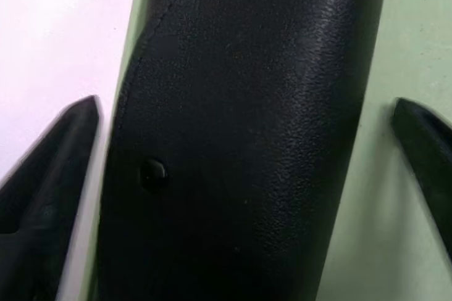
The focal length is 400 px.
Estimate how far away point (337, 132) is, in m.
0.104
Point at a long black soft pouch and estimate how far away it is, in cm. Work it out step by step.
Location: (243, 86)
Edges: (120, 91), (353, 139)
Size in pixels = sqrt((353 - 120)^2 + (139 - 91)^2) = 238 px
Real size ≈ 6.8 cm
Depth = focal length * real size / size in pixels = 400 * 6.8 / 238 = 11.4 cm
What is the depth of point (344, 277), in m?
0.135
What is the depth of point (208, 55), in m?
0.109
